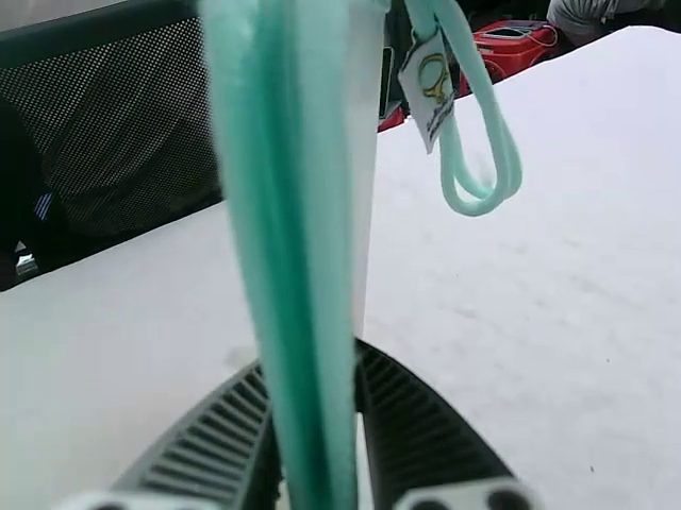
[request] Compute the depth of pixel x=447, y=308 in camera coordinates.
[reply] The distance between the camera and pixel x=447, y=308 comes out to 0.284 meters.
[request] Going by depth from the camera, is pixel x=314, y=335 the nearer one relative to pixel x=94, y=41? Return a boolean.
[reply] true
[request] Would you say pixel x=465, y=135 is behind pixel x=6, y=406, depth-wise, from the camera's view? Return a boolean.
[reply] true
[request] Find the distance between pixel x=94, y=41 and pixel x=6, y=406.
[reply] Pixel x=6, y=406 lies at a distance from pixel x=94, y=41 of about 0.362 meters.
